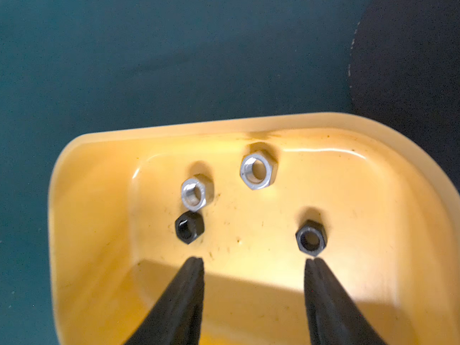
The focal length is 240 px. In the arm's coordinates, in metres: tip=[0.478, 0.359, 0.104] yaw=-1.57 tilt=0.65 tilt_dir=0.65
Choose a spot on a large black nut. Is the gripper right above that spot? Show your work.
Large black nut: at (311, 235)
Spot straight below the gripper: (294, 221)
Offset right in the picture: about 0.012 m
Offset up in the picture: about -0.005 m
Picture right, in the arm's axes = (cos(yaw), sin(yaw)) = (cos(-1.57), sin(-1.57)) = (0.001, -1.000)
Picture up, in the arm's axes = (-sin(yaw), cos(yaw)) = (1.000, 0.001)
Move = offset right * picture right + offset up * picture up = 0.012 * (0.001, -1.000) + (-0.005) * (1.000, 0.001) = (-0.005, -0.012) m
Goal = tip + move = (0.478, 0.359) + (-0.005, -0.012) = (0.473, 0.347) m
Distance to move = sqrt((-0.005)^2 + (-0.012)^2) = 0.013 m
Lined up (within 0.02 m)? 0.013 < 0.02, so yes
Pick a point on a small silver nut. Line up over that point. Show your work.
Small silver nut: at (259, 164)
Spot straight below the gripper: (294, 221)
Offset right in the picture: about -0.022 m
Offset up in the picture: about 0.036 m
Picture right, in the arm's axes = (cos(yaw), sin(yaw)) = (cos(-1.57), sin(-1.57)) = (0.001, -1.000)
Picture up, in the arm's axes = (-sin(yaw), cos(yaw)) = (1.000, 0.001)
Move = offset right * picture right + offset up * picture up = -0.022 * (0.001, -1.000) + 0.036 * (1.000, 0.001) = (0.036, 0.022) m
Goal = tip + move = (0.478, 0.359) + (0.036, 0.022) = (0.514, 0.381) m
Distance to move = sqrt(0.036^2 + 0.022^2) = 0.042 m
Lined up to begin with (within 0.02 m)? 0.042 >= 0.02, so no
